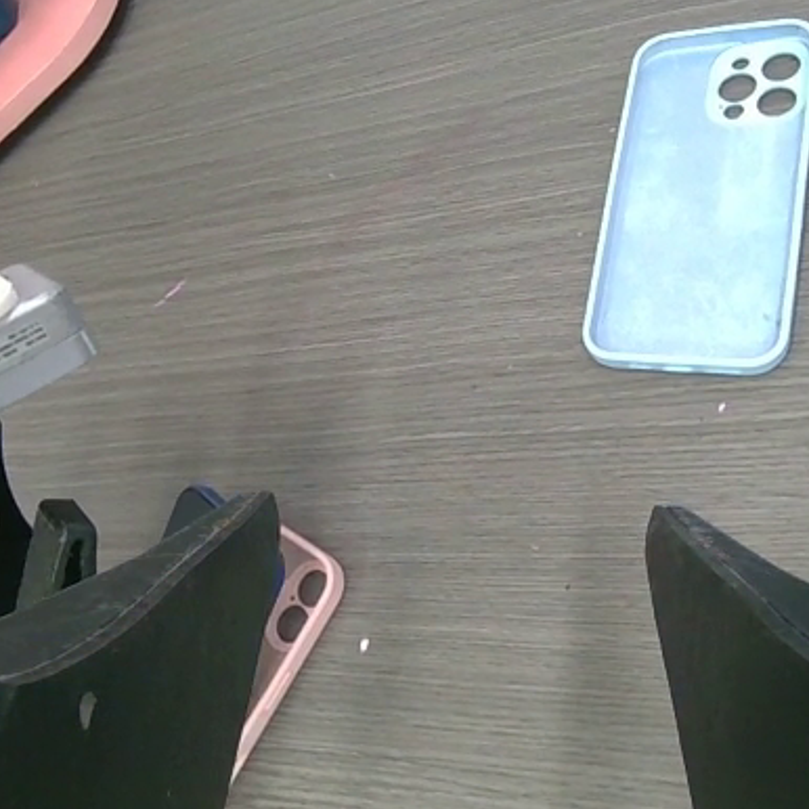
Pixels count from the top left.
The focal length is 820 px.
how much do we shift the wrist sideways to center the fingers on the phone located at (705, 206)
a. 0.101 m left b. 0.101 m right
b.
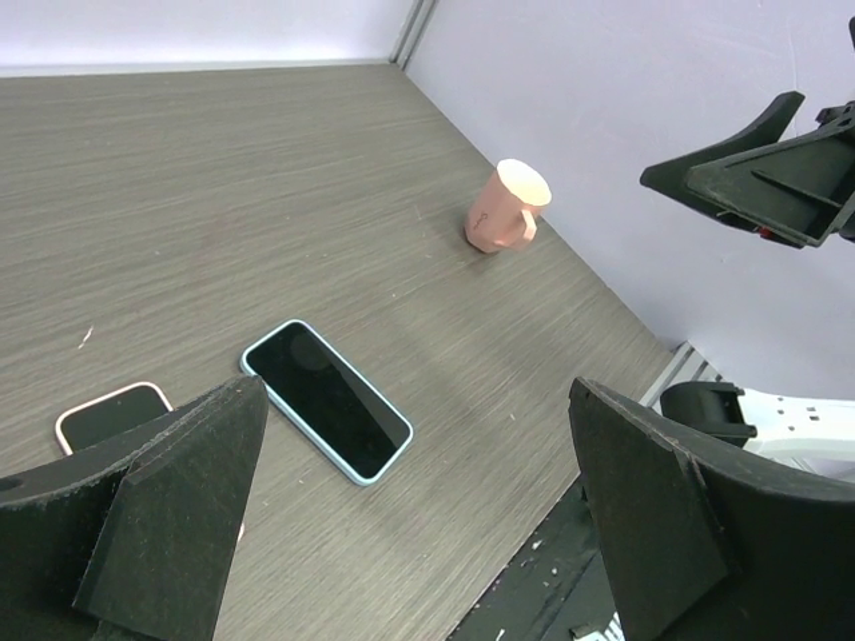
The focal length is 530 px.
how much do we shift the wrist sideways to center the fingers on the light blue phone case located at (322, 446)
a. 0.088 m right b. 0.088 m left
b.
